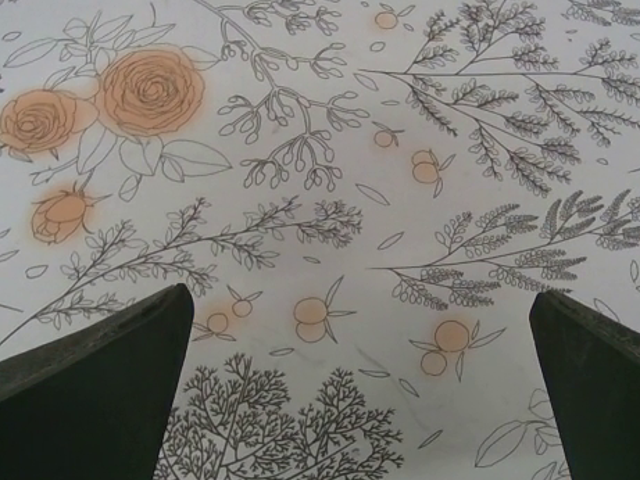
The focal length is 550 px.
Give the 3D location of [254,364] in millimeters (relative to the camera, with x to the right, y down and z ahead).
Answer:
(-21, 40, 178)

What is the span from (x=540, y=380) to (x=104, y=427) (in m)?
0.13

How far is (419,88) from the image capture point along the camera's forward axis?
0.21 metres

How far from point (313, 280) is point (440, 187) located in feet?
0.19

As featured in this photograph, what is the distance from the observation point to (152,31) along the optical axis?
0.720ft

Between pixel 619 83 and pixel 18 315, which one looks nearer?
pixel 18 315

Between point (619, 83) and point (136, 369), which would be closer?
point (136, 369)

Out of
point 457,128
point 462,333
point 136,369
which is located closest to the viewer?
point 136,369

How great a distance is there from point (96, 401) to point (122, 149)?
12.2 centimetres

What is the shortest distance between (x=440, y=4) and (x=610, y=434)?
18.4 centimetres

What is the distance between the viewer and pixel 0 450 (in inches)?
3.04

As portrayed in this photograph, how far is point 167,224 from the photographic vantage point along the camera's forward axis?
0.19 m

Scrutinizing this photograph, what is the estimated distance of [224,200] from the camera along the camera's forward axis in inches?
7.72

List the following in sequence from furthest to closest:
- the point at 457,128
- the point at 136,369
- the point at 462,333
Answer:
the point at 457,128 > the point at 462,333 > the point at 136,369

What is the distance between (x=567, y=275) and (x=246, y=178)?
11.9cm

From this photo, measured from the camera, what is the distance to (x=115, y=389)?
11.0cm

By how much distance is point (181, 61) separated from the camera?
0.21m

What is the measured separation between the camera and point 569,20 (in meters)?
0.22

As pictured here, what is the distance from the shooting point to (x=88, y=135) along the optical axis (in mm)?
205

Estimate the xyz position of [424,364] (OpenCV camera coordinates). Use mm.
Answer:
(34, 41, 177)

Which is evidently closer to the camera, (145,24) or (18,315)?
(18,315)

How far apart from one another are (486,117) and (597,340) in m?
0.12

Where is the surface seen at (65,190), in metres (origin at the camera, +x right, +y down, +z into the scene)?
(-0.089, -0.017, 0.198)
